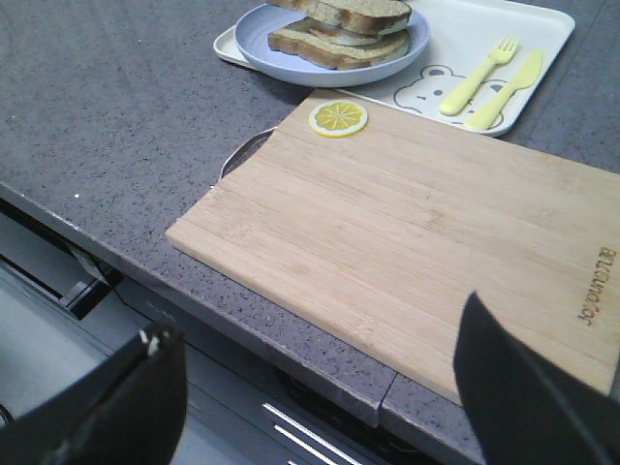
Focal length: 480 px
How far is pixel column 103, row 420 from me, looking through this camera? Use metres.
0.077 m.
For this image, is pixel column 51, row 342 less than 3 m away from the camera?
Yes.
